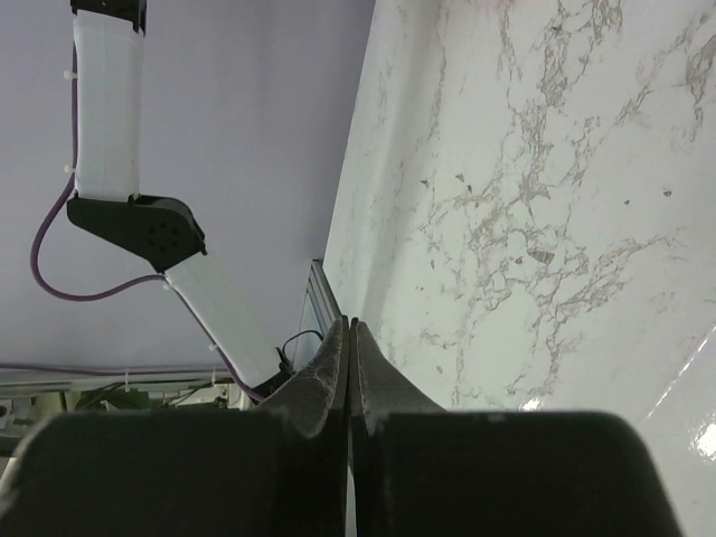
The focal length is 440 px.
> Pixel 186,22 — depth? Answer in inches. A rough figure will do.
24
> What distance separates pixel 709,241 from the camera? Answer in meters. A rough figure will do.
0.20
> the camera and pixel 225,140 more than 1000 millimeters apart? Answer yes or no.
No.
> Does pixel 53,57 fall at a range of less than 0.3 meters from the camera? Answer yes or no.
No.
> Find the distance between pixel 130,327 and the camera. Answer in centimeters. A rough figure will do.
85
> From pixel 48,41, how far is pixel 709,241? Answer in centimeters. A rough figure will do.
75
